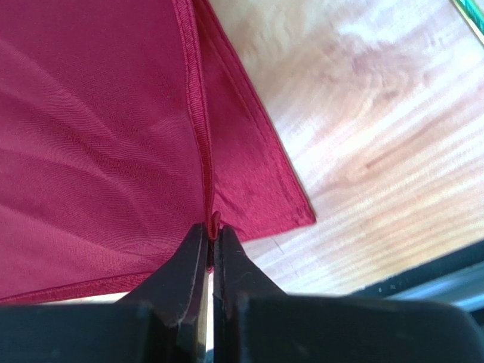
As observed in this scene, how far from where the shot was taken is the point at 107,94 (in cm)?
17.5

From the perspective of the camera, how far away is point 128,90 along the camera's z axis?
0.173 meters

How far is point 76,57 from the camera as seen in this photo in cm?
16.6

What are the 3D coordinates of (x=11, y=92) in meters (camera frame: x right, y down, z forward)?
(-0.114, -0.044, 0.181)

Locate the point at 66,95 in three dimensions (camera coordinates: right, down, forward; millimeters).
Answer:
(-84, -41, 177)

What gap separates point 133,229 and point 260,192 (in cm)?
7.8

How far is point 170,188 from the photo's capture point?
0.662 feet

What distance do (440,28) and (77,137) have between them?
0.166 meters

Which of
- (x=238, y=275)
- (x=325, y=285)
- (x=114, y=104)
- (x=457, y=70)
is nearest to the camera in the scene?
(x=238, y=275)

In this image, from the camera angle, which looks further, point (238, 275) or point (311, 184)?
point (311, 184)

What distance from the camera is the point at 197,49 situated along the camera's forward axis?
0.523 feet

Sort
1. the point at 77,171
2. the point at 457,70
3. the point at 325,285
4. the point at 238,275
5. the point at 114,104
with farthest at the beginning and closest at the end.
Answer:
the point at 325,285, the point at 77,171, the point at 114,104, the point at 457,70, the point at 238,275

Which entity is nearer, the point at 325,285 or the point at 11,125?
the point at 11,125

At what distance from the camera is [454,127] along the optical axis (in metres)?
0.169

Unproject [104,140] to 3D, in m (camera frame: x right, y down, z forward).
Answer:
(-0.070, -0.021, 0.190)

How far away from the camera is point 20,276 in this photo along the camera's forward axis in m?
0.258

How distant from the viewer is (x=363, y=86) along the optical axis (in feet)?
0.534

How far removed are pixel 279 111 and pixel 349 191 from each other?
56 millimetres

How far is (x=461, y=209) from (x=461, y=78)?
6.8 centimetres

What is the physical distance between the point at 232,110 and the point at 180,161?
0.127 feet

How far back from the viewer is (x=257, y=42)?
0.512 feet

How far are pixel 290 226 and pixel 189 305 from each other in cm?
14.5

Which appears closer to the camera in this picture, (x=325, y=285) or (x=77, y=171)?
(x=77, y=171)
